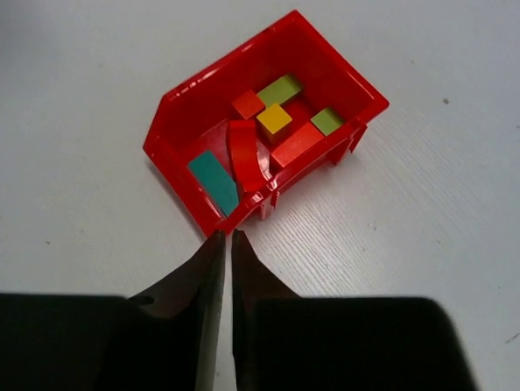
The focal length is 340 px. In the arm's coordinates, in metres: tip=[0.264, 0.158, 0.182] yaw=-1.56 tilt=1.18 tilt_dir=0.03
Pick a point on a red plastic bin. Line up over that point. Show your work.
Red plastic bin: at (195, 111)
Going straight down, the gripper lands at: (245, 272)
Gap right in the image ≈ -0.044 m
Gap up in the image ≈ 0.139 m
Image right, in the arm's axes = (cos(yaw), sin(yaw)) = (cos(-1.56), sin(-1.56)) = (0.011, -1.000)
Image up, in the arm's axes = (-sin(yaw), cos(yaw)) = (1.000, 0.011)
Move = gap right × image right + gap up × image up = -0.044 × (0.011, -1.000) + 0.139 × (1.000, 0.011) = (0.139, 0.046) m
Goal = tip + move = (0.264, 0.158) + (0.139, 0.046) = (0.403, 0.204) m
Length of the move = √(0.139² + 0.046²) = 0.146 m
Lined up before moving (within 0.02 m)? 0.146 ≥ 0.02, so no
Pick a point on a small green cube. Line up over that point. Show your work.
Small green cube: at (327, 120)
Going straight down, the gripper lands at: (245, 272)
Gap right in the image ≈ 0.076 m
Gap up in the image ≈ 0.138 m
Image right, in the arm's axes = (cos(yaw), sin(yaw)) = (cos(-1.56), sin(-1.56)) = (0.011, -1.000)
Image up, in the arm's axes = (-sin(yaw), cos(yaw)) = (1.000, 0.011)
Move = gap right × image right + gap up × image up = 0.076 × (0.011, -1.000) + 0.138 × (1.000, 0.011) = (0.139, -0.074) m
Goal = tip + move = (0.264, 0.158) + (0.139, -0.074) = (0.403, 0.084) m
Length of the move = √(0.139² + (-0.074)²) = 0.157 m
Lined up before moving (within 0.02 m)? 0.157 ≥ 0.02, so no
